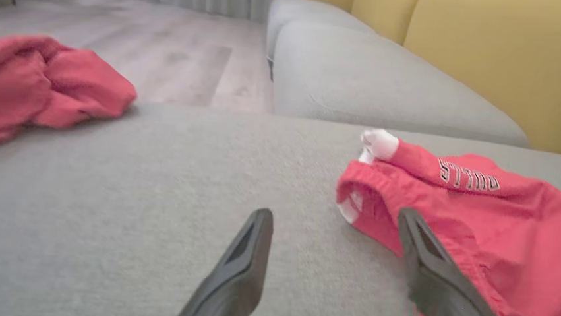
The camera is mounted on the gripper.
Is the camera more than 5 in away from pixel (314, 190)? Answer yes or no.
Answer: Yes.
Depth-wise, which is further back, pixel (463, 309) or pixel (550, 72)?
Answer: Pixel (550, 72).
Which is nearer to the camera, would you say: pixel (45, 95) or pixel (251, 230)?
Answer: Pixel (251, 230).
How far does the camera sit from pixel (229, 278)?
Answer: Roughly 3.1 in.
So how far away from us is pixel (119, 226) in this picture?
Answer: Roughly 8.9 in.
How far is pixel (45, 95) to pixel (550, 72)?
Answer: Roughly 37.6 in.
